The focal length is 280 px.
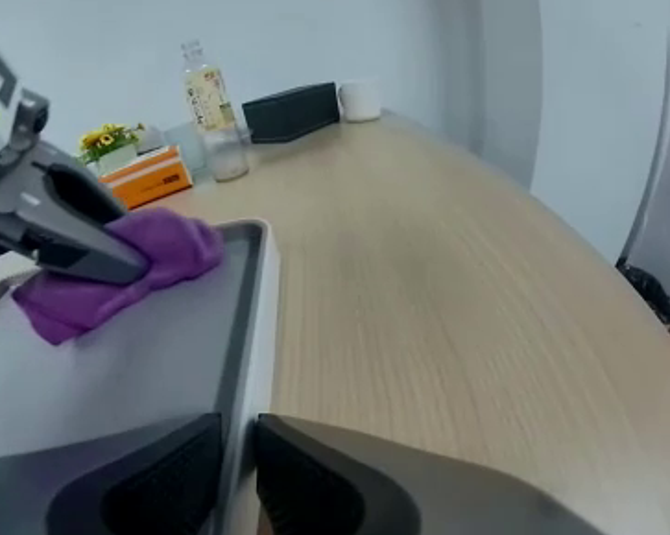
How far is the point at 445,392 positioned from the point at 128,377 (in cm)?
16.3

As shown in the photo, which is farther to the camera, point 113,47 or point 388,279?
point 113,47

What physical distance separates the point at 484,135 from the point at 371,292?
0.90 m

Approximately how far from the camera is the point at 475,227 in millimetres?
238

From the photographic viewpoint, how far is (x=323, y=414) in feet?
0.40

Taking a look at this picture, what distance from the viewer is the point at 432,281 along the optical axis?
0.624 ft

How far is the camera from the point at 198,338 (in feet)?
0.45

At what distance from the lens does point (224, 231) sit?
0.691ft

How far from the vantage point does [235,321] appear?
14.4 centimetres

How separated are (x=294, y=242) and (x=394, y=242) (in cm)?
8.3

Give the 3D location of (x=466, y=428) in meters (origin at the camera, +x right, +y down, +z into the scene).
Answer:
(0.060, 0.068, 0.113)

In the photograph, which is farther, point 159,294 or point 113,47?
point 113,47

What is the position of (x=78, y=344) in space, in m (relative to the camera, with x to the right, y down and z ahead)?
(-0.172, 0.053, 0.133)

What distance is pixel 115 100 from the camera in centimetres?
61.4

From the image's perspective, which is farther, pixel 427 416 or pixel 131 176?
pixel 131 176

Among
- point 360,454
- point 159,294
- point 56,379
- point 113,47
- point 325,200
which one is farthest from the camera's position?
point 113,47

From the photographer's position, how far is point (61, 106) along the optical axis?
22.07 inches

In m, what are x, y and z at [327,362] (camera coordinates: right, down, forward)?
(-0.002, 0.050, 0.144)

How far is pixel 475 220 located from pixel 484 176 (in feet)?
0.36

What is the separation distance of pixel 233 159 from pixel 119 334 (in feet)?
1.10

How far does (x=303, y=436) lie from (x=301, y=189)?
0.30 meters

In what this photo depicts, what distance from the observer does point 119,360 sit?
12.0 cm

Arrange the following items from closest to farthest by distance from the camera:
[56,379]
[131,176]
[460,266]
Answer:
[56,379] < [460,266] < [131,176]
